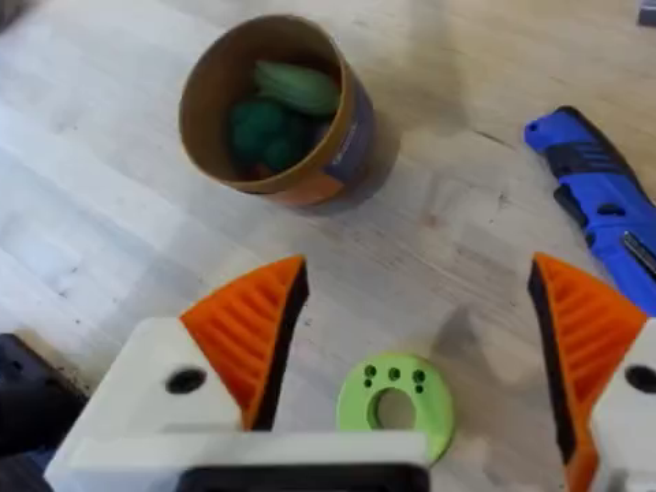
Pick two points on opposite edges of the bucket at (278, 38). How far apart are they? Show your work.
True size ≈ 14.9 cm
Edge pixels: (220, 38), (327, 198)
Size in the image = √((327 - 220)² + (198 - 38)²) = 192 px
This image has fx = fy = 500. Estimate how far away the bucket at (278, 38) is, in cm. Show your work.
Depth = focal length × true size / size in the image = 500 × 14.9 / 192 = 38.8 cm
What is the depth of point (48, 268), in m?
0.518
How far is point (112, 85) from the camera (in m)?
0.546
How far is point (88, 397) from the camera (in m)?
0.470
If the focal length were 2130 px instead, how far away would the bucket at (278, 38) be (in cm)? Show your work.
Depth = focal length × true size / size in the image = 2130 × 14.9 / 192 = 165.3 cm
